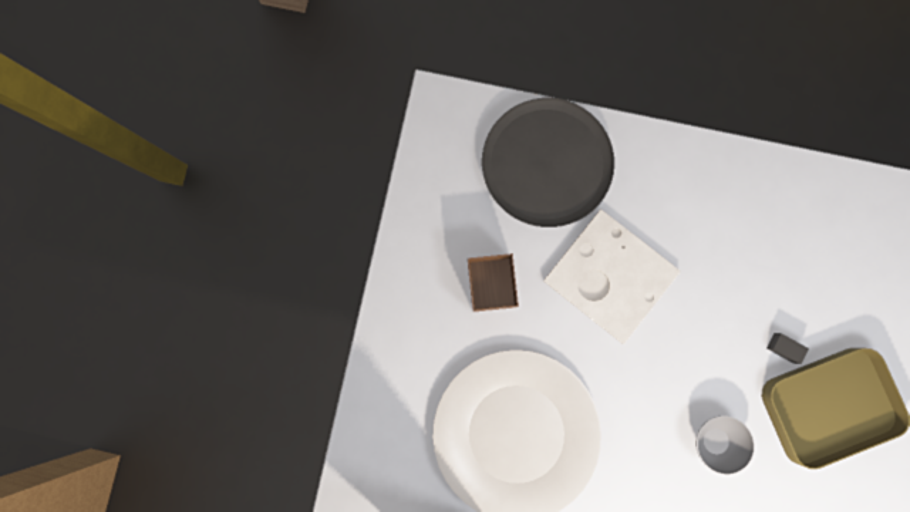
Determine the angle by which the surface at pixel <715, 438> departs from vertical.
89°
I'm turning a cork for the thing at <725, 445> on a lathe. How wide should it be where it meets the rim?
7.7 cm
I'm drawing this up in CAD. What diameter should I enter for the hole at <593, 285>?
4.7 cm
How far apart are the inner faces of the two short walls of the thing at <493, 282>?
7.2 cm
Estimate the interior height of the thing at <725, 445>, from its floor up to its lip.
3.5 cm
